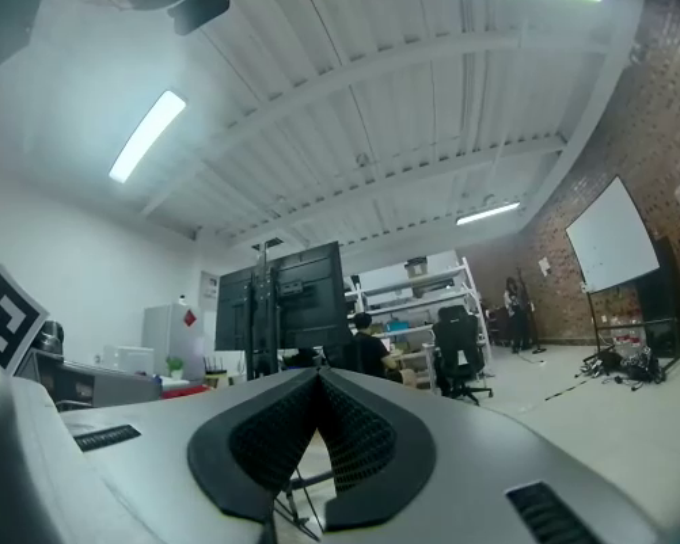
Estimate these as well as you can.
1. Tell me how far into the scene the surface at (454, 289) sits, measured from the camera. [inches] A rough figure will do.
Around 162 inches.
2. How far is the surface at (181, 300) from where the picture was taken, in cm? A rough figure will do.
I'd say 217 centimeters.
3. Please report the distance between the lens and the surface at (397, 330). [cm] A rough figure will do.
Roughly 361 centimeters.
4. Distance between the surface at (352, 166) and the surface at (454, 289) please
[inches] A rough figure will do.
It's about 129 inches.
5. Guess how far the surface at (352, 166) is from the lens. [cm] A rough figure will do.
Its depth is about 252 centimeters.
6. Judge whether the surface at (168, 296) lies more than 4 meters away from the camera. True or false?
False
